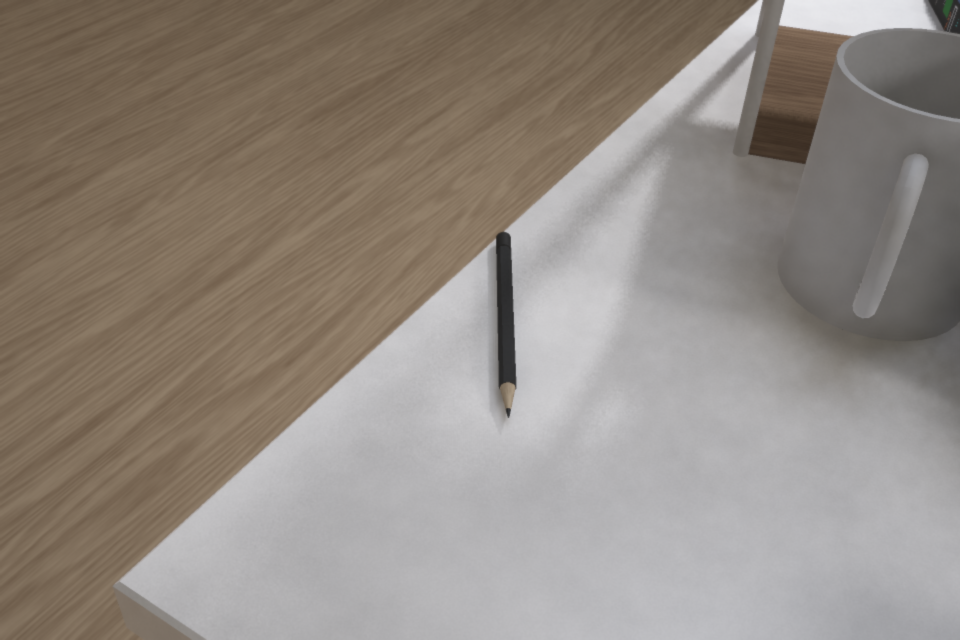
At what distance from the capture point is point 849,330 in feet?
1.534

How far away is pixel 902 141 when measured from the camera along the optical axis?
1.331 feet

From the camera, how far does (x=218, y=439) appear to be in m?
1.445

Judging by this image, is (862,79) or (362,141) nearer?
(862,79)

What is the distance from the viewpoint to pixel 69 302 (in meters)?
1.671

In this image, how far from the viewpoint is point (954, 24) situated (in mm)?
720

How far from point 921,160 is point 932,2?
0.454 meters

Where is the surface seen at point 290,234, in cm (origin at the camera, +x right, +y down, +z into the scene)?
(-35.3, -15.9, 184.4)

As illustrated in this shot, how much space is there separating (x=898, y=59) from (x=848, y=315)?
0.406 feet

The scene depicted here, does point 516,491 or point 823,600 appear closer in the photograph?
point 823,600

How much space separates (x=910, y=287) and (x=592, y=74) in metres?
2.037

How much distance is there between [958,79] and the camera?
466 millimetres

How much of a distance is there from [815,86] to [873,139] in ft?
0.809

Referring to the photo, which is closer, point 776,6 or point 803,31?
point 776,6

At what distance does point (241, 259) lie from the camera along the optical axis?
1780mm

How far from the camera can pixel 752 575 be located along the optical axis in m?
0.360

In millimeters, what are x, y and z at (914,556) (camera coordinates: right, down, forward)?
(162, 88, 369)
